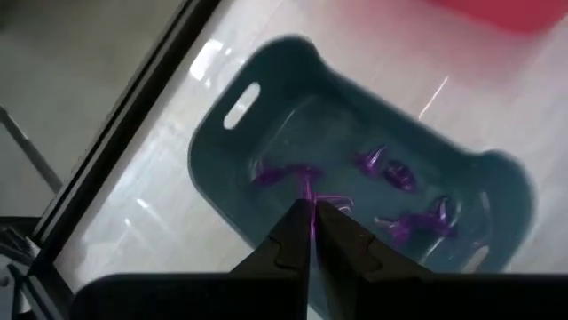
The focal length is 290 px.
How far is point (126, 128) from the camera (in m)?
0.259
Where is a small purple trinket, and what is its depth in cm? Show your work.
Pixel: (397, 173)
Endpoints: (386, 169), (416, 183)
Size in pixels = sqrt((416 - 386)**2 + (183 - 169)**2) = 33 px
True size ~ 1.9 cm
Depth = focal length * true size / size in pixels = 290 * 1.9 / 33 = 16.7 cm
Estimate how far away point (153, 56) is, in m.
0.256
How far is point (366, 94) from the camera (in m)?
0.158
